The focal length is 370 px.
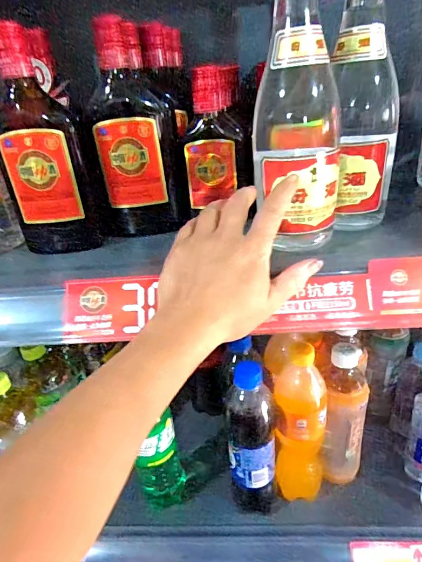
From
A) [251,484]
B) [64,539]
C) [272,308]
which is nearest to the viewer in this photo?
[64,539]

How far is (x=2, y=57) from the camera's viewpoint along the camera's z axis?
31.7 centimetres

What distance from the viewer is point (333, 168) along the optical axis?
319 millimetres

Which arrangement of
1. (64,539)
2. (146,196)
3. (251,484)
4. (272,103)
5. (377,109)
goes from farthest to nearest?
(251,484), (146,196), (377,109), (272,103), (64,539)

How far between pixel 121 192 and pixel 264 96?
0.17m

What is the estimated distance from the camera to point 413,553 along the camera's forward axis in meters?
0.46

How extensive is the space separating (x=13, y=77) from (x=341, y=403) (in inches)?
19.09

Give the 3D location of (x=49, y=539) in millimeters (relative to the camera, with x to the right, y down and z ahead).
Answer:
(-87, 140, 203)

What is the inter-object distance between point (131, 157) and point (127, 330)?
0.592ft

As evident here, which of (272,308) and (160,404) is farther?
(272,308)

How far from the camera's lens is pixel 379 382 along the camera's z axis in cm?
58.3

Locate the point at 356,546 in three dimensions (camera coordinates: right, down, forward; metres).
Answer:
(0.183, 0.333, 0.470)

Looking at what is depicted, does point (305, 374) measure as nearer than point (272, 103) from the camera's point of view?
No

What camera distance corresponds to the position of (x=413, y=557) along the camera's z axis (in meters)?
0.46

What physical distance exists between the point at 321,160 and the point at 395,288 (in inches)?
4.76

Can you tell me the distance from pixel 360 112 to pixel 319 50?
8.0 centimetres

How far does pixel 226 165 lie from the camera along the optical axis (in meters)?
0.40

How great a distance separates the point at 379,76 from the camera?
0.33m

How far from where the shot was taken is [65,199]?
1.212 feet

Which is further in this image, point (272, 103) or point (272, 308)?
point (272, 103)

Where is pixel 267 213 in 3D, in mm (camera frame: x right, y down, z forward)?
(44, -52, 289)

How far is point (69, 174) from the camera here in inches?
14.21

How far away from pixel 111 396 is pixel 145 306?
90mm
